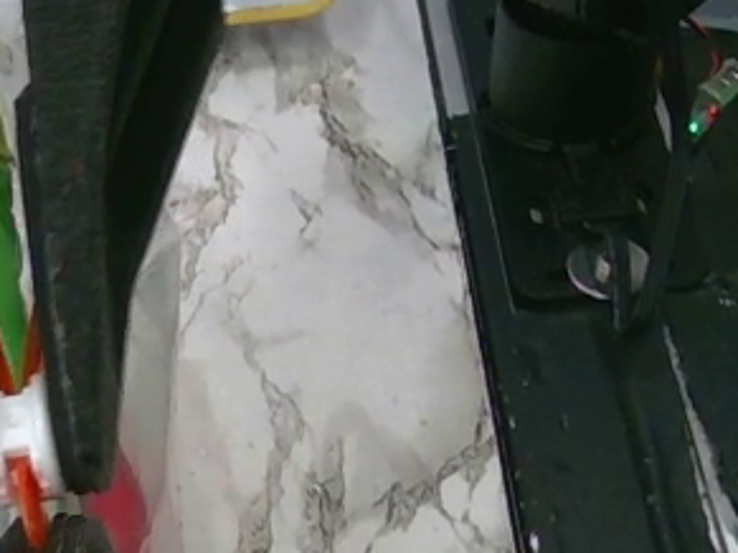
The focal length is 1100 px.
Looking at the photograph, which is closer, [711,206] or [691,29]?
[711,206]

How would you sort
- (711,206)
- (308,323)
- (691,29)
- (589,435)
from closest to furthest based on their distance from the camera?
(589,435), (308,323), (711,206), (691,29)

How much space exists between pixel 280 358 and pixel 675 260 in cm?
15.1

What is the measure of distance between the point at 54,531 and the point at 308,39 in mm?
451

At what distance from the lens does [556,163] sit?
1.579 feet

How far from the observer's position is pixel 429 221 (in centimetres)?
47.7

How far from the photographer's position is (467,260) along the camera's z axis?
465 millimetres

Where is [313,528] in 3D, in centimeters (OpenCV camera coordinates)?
(-2.0, 8.9, 38.6)

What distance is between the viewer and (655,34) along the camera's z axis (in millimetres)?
424

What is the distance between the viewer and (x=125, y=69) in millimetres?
137

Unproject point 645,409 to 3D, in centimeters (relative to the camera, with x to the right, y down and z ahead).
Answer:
(9.4, 4.8, 41.6)

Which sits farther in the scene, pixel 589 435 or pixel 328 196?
pixel 328 196

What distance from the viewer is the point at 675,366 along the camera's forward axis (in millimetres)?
426

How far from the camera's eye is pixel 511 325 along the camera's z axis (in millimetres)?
442

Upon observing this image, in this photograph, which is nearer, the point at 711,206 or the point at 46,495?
the point at 46,495

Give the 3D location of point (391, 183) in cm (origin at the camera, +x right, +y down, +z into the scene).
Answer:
(0.7, -3.8, 49.1)

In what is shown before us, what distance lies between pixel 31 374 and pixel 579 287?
1.121ft

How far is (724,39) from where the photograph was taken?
1.776 feet

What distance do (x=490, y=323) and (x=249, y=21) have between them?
18.8 cm

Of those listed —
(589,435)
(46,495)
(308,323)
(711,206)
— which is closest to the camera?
(46,495)

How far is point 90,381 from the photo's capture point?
0.398 ft

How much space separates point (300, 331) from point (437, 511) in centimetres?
9.3

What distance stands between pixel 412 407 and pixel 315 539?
65 millimetres
